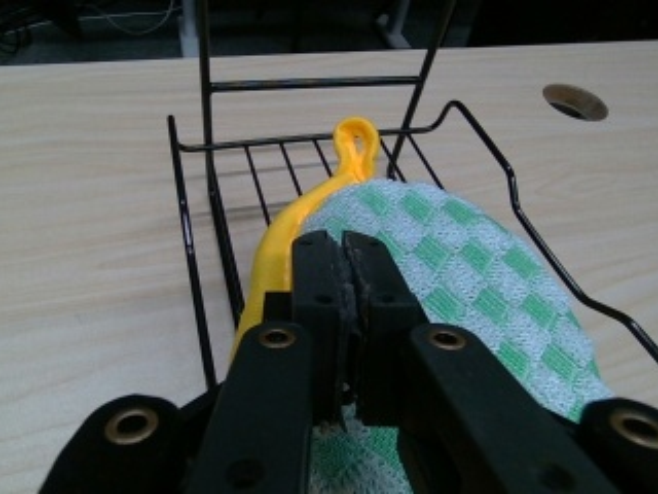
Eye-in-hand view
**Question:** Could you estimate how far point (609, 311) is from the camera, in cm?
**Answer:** 22.4 cm

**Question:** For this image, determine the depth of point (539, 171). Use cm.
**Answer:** 29.8 cm

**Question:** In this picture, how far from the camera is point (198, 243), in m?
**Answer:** 0.216 m

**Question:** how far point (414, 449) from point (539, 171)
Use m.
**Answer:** 0.267 m

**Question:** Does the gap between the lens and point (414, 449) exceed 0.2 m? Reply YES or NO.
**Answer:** NO

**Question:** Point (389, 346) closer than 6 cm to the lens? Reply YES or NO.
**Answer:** NO

